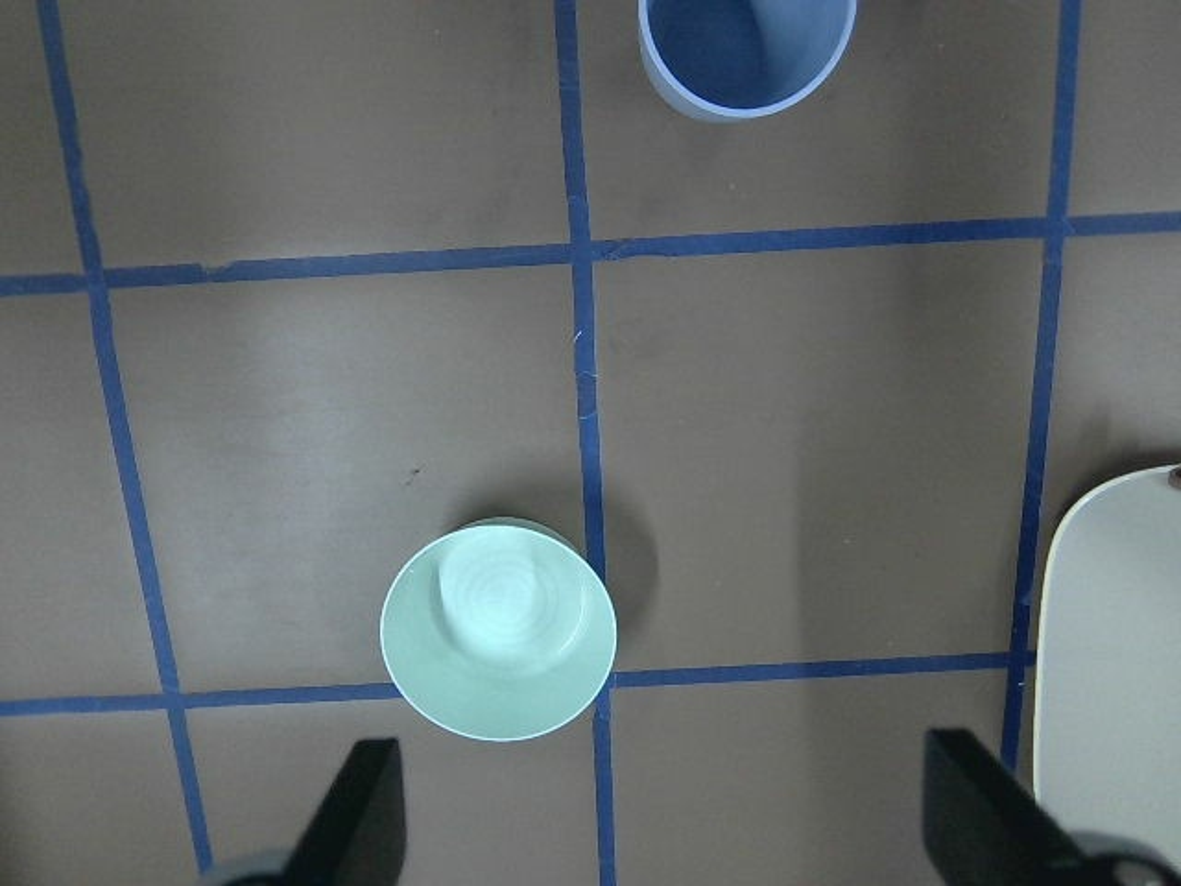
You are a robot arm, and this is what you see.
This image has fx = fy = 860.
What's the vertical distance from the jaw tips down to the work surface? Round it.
30cm.
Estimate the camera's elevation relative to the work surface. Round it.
44cm.
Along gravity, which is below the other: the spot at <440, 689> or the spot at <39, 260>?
The spot at <39, 260>.
